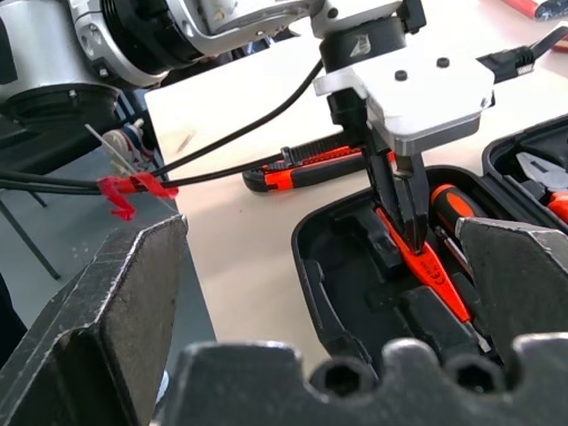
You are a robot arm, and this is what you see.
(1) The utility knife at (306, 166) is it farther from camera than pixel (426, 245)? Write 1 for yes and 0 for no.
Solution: 1
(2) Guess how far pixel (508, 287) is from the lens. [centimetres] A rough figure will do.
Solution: 8 centimetres
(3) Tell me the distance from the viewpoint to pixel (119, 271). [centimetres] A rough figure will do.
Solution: 7 centimetres
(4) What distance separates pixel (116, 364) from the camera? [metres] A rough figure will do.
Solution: 0.06 metres
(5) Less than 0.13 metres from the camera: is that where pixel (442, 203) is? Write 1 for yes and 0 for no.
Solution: 0
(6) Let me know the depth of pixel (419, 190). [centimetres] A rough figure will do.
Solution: 24 centimetres
